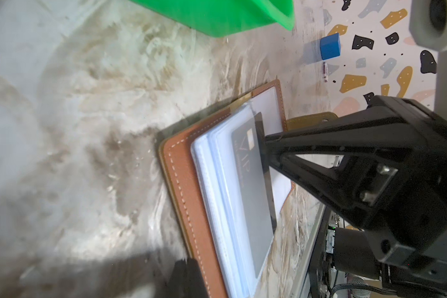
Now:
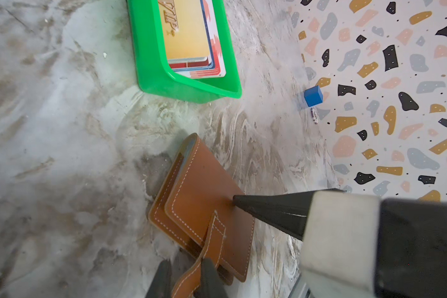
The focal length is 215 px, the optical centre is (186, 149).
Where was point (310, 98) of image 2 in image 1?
[325, 49]
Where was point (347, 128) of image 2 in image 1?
[354, 88]
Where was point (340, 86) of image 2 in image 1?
[356, 38]
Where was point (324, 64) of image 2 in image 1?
[344, 7]
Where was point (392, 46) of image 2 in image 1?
out of view
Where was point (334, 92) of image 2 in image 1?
[348, 45]
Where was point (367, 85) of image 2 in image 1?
[388, 39]
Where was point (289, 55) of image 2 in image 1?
out of view
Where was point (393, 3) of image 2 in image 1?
out of view
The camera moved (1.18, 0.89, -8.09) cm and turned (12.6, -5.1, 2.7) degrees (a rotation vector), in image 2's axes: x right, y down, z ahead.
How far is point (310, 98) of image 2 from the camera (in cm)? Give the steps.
In image 1: (325, 49)
Lens distortion: small, but non-square pixels can throw off triangulation
Depth by eye ≈ 50.6 cm
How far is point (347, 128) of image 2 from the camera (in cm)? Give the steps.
In image 1: (354, 88)
Lens distortion: small
Corrected for the turn = (354, 88) rotated by (-12.6, 5.1, -2.7) degrees = (377, 126)
Parallax in x = 377 - 347 = 30 px
Pixels from centre = 377 - 186 = 191 px
Depth = (focal length × move right - pixels from centre × move ahead) / parallax = (215 × 1.18 - 191 × (-8.09)) / 30 = (253.7 - (-1545.19)) / 30 = 1798.89 / 30 = 60.0 cm
